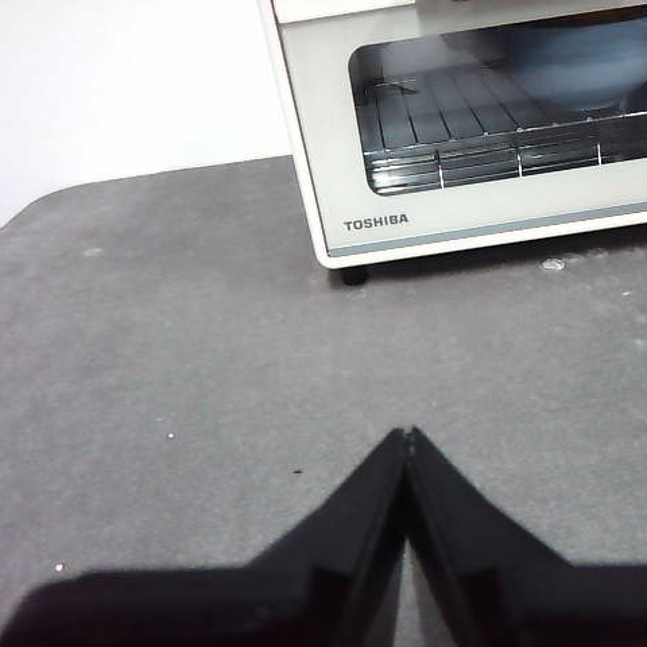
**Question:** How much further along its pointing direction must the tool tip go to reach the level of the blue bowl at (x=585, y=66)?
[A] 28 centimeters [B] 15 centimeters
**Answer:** [A] 28 centimeters

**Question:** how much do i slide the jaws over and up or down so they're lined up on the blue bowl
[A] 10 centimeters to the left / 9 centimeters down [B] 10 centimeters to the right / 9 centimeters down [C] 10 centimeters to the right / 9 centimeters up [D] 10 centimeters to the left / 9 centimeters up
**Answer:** [C] 10 centimeters to the right / 9 centimeters up

